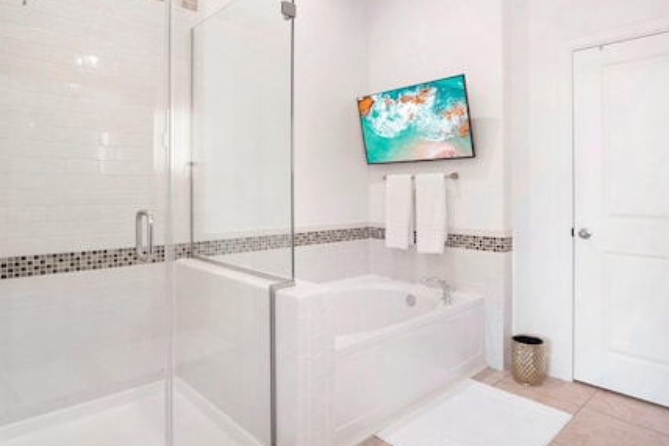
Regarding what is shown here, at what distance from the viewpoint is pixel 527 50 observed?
104 inches

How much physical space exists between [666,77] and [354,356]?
6.83ft

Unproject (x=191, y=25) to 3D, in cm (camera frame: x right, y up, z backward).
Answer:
(-68, 94, -200)

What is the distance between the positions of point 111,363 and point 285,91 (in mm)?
1552

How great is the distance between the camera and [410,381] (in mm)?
2327

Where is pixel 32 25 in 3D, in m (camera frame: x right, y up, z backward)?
(-1.32, 0.86, -1.83)

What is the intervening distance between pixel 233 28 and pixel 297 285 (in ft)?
4.18

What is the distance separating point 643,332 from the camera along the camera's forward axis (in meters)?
2.34

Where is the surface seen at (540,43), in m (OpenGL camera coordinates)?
(1.25, 1.10, -2.58)

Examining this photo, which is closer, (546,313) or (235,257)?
(235,257)

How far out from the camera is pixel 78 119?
1990mm

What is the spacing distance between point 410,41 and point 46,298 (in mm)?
2726

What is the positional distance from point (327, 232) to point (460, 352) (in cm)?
118

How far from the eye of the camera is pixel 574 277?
2561 mm

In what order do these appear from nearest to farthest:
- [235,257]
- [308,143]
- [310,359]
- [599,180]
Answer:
[310,359] < [235,257] < [599,180] < [308,143]

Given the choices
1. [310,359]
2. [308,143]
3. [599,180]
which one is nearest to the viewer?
[310,359]

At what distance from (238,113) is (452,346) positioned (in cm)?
176

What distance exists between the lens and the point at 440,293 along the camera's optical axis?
114 inches

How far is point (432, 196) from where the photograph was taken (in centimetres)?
290

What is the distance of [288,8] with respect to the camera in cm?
196

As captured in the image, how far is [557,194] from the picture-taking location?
8.46 feet

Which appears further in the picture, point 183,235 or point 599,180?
point 599,180

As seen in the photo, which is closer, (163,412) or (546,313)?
(163,412)
